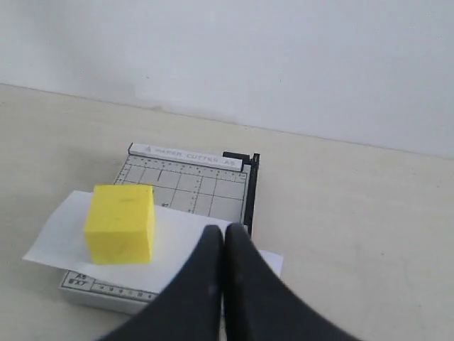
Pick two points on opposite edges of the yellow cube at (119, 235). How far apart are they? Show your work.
True span ≈ 8.2 cm
Edge pixels: (119, 185), (119, 263)
Apparent span = 263 - 185 = 78 px
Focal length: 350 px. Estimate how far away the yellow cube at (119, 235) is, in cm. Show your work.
Depth = focal length × true span / apparent span = 350 × 8.2 / 78 = 36.8 cm
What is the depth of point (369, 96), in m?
0.543
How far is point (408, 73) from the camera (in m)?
0.506
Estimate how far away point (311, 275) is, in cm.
42.2
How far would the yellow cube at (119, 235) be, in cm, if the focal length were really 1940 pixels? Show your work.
Depth = focal length × true span / apparent span = 1940 × 8.2 / 78 = 203.9 cm
